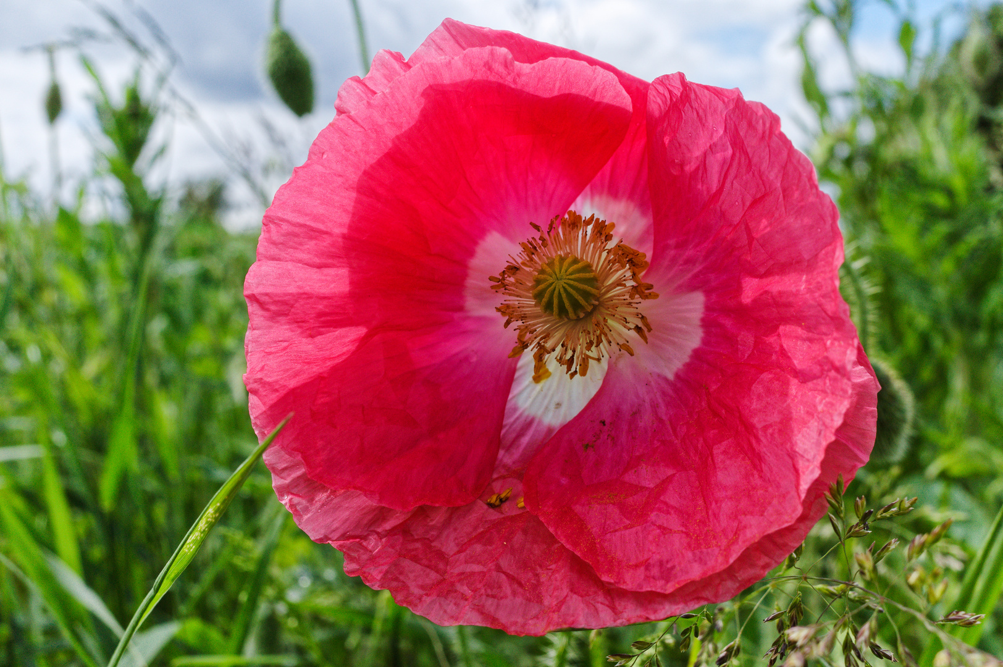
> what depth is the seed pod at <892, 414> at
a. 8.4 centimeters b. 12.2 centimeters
b
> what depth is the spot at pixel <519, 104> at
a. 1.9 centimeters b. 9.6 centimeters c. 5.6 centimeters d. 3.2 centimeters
b
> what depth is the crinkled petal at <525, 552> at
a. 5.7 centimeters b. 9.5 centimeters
b
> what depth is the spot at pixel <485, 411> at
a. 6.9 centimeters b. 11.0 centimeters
b
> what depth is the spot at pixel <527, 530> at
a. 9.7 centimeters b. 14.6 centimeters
a
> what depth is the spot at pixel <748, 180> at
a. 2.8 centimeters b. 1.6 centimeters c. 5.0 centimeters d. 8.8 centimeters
d
